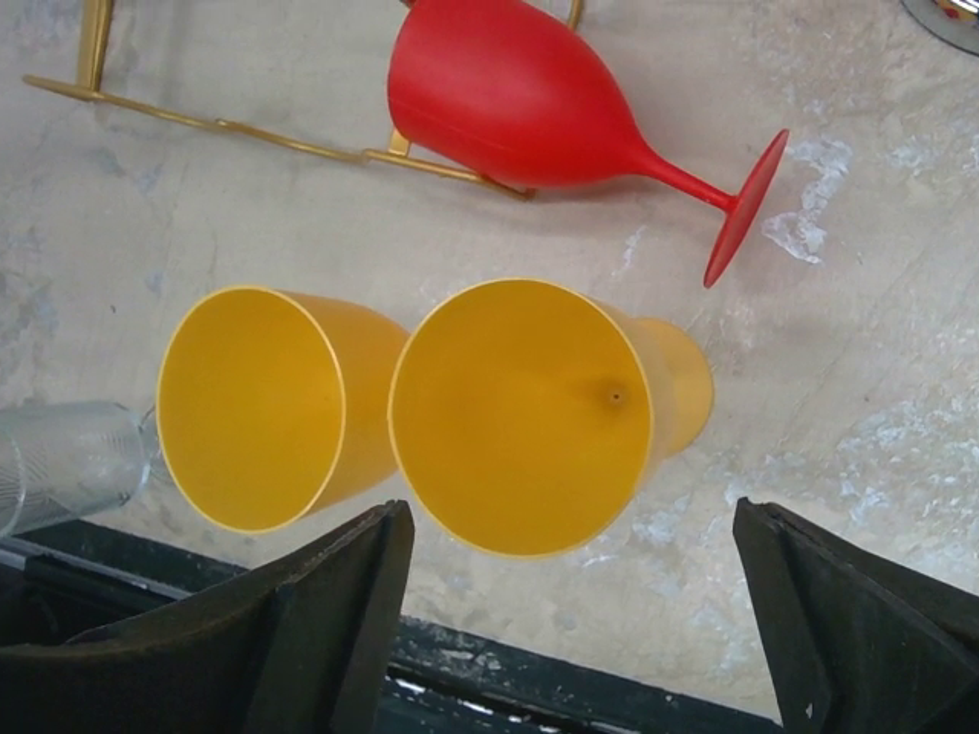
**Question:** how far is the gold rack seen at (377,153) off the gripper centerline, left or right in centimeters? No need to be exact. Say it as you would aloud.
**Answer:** ten centimetres left

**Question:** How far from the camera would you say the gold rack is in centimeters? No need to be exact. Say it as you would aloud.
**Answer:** thirty-four centimetres

